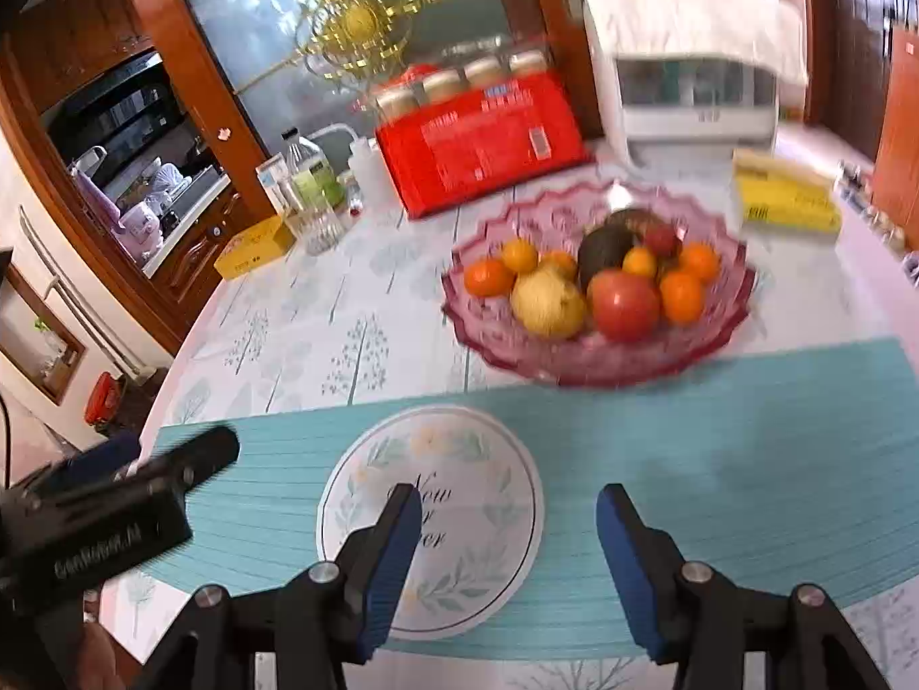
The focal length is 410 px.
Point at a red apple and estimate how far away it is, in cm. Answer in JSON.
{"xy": [624, 299], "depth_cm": 31.3}
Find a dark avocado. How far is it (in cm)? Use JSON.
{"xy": [609, 242], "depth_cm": 36.9}
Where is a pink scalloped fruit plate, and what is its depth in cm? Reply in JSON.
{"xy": [557, 218], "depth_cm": 42.6}
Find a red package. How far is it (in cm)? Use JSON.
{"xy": [478, 142], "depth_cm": 50.6}
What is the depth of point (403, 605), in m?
0.28
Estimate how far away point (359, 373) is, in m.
0.42
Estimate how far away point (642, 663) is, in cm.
21.6
